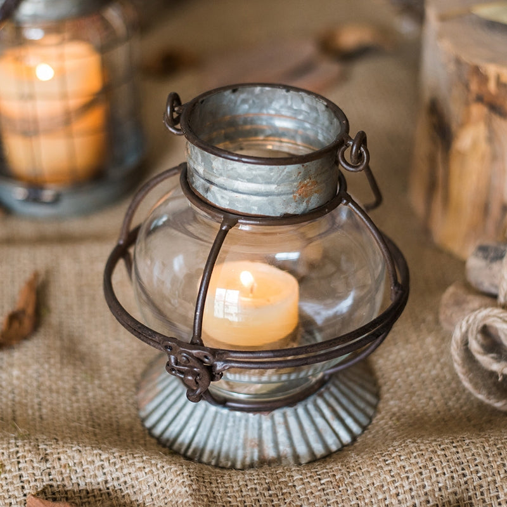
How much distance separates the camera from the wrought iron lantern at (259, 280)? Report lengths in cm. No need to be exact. Approx. 45 centimeters.
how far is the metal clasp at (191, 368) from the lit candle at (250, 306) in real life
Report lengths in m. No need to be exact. Approx. 0.04 meters.
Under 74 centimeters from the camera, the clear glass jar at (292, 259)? Yes.
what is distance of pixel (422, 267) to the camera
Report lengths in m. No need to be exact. Approx. 0.64 meters.
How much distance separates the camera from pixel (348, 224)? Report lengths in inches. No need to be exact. Approx. 19 inches.
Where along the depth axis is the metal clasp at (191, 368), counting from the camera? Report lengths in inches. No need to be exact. Approx. 17 inches.
